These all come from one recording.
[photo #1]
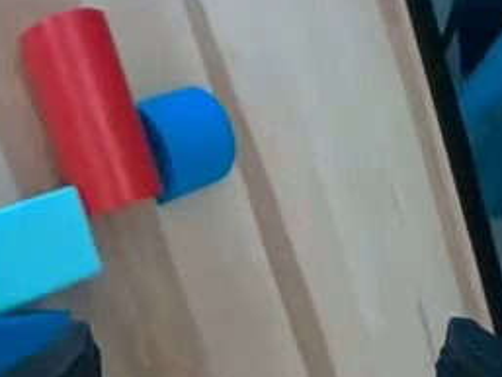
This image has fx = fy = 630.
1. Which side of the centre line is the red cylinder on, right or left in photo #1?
left
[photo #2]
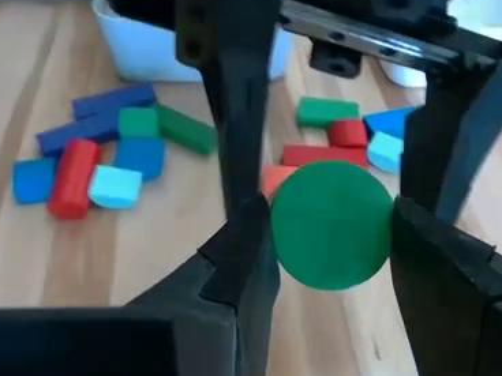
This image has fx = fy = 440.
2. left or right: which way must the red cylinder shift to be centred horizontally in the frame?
right
